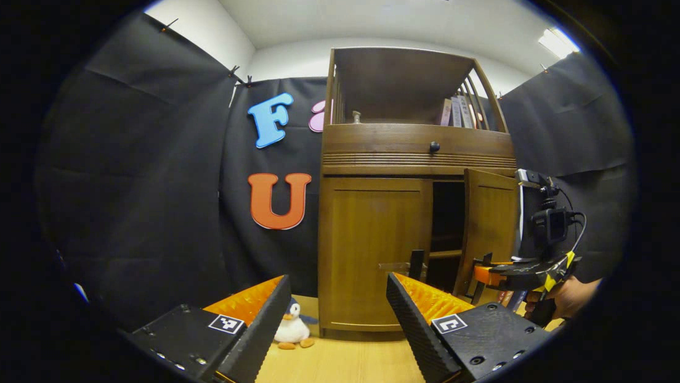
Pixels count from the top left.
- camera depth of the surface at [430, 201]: 18.1 inches
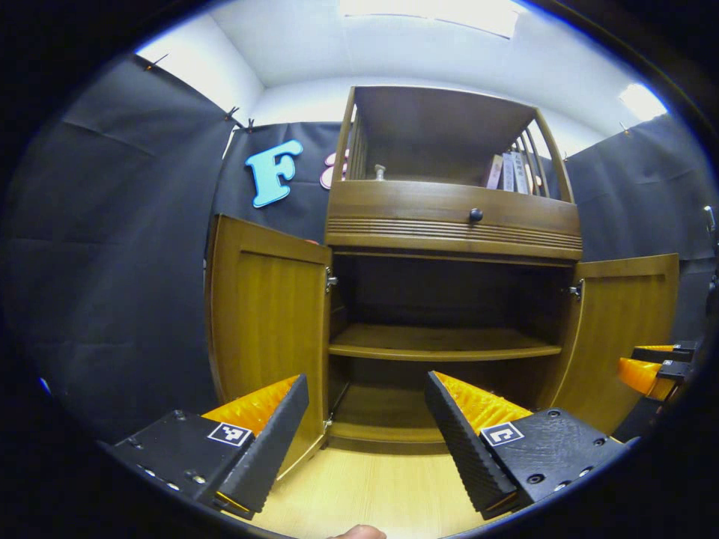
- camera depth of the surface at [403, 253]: 17.3 inches
